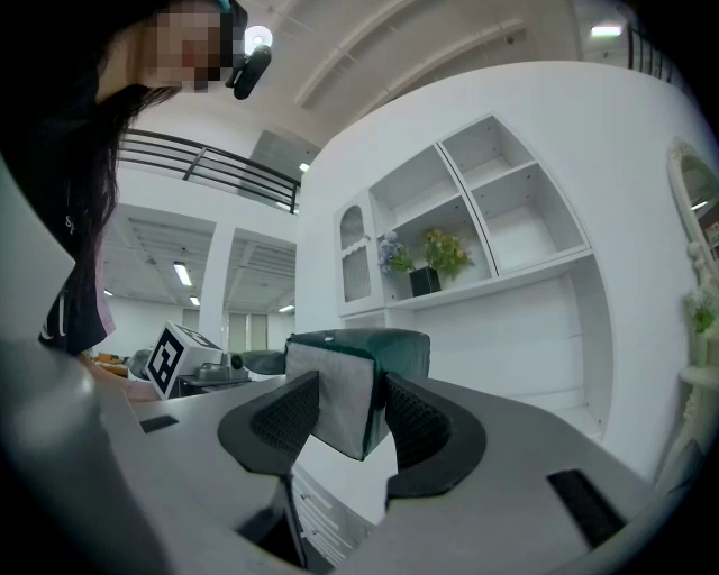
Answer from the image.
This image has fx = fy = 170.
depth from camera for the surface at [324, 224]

1.67 m.

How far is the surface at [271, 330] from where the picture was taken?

6.31 m.

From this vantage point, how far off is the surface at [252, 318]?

6.04 m.

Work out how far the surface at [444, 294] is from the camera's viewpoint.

0.53 m.

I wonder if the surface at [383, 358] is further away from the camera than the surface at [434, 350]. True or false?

False.

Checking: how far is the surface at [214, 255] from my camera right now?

1.39 m.

